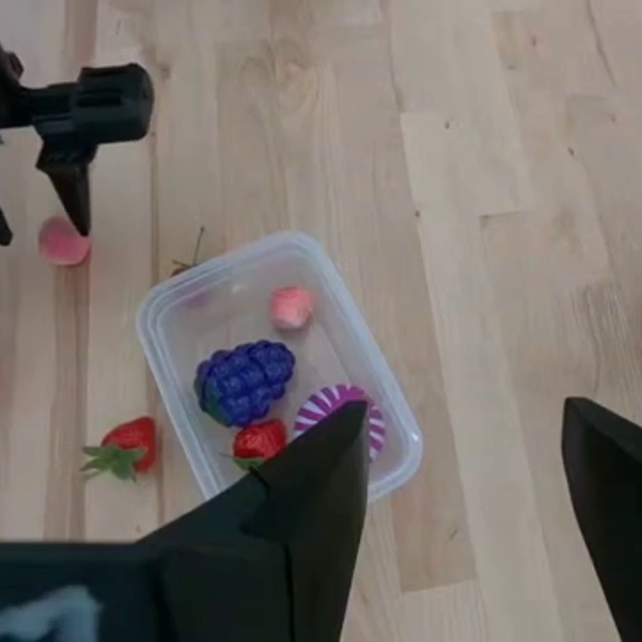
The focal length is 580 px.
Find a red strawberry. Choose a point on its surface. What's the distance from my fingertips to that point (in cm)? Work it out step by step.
Where the fingertips would meet: pixel (465, 422), depth ≈ 10.9 cm
Red strawberry: pixel (123, 457), depth ≈ 33.5 cm
Ahead = object depth − fingertip depth = 33.5 − 10.9 = 22.6 cm
Right of the fingertips ≈ -17.8 cm
Down from the fingertips ≈ 6.0 cm
Total distance = √(ahead² + right² + down²) = √(22.6² + (-17.8)² + 6.0²) = 29.4 cm
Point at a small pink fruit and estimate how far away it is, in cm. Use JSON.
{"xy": [63, 246], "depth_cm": 38.3}
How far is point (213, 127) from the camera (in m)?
0.443
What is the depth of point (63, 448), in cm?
36.2
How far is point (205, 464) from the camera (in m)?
0.316
